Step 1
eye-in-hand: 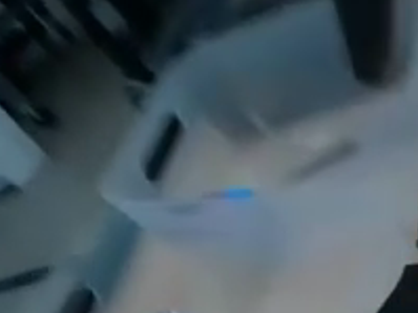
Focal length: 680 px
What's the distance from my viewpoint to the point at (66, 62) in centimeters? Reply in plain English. About 408.7 cm from the camera.
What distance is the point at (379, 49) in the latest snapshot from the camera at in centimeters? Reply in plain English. Looks like 15.3 cm.
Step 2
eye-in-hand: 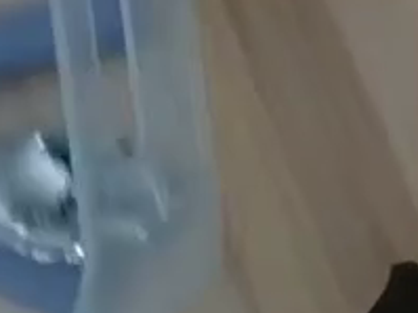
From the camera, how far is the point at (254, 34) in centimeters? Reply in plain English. Around 18.8 cm.
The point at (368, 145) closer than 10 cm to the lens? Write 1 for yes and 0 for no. 0
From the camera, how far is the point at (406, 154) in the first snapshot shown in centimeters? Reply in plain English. 38.8 cm.
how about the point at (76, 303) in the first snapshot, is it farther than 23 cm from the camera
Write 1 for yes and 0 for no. 1
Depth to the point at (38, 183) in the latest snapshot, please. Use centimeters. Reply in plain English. It's roughly 19.7 cm from the lens.
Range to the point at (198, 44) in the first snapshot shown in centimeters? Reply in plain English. 46.7 cm or so.
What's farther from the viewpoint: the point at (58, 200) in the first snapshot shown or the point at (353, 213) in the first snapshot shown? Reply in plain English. The point at (58, 200) in the first snapshot shown is the more distant one.
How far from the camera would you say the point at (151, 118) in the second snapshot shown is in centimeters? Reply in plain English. 19.5 cm.
